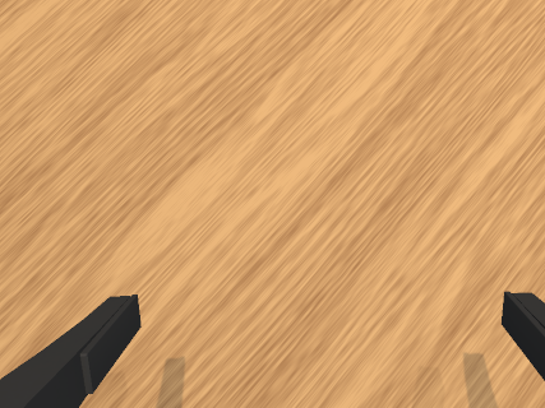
Q: Quick one: fingertip distance to the surface at <305, 341>? In inches, please. Reply in plain English.
A: The gap is 2.1 inches.
Q: Give me the in-plane correction for aiming the gripper at the surface at <181, 65>. In inches, please. Reply in plain English.
A: Needs 2.7 inches left and 3.0 inches up to point at the surface at <181, 65>.
Q: How much further along its pointing direction must the tool tip go to reach the level of the surface at <181, 65>? In inches, please. Reply in plain English.
A: Estimated 3.6 inches.
